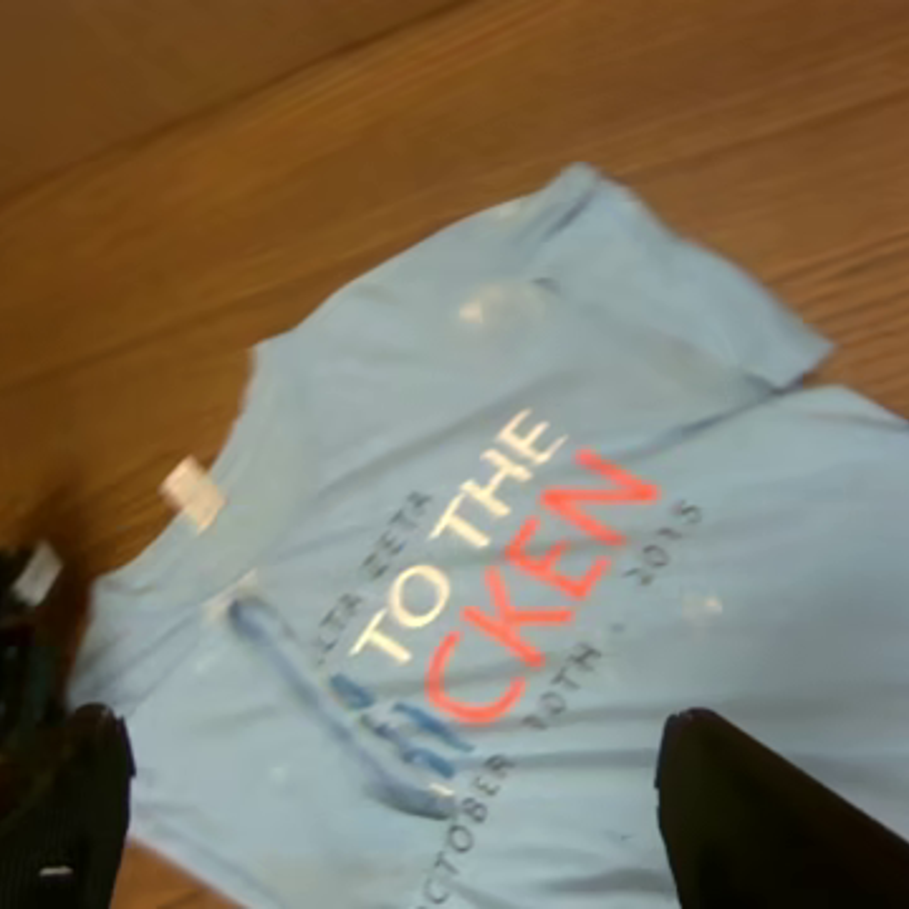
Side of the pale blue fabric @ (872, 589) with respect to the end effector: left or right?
right
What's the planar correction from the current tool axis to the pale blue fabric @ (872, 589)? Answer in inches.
9.8 right / 6.8 down
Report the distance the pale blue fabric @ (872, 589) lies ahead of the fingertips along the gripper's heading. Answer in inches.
11.4
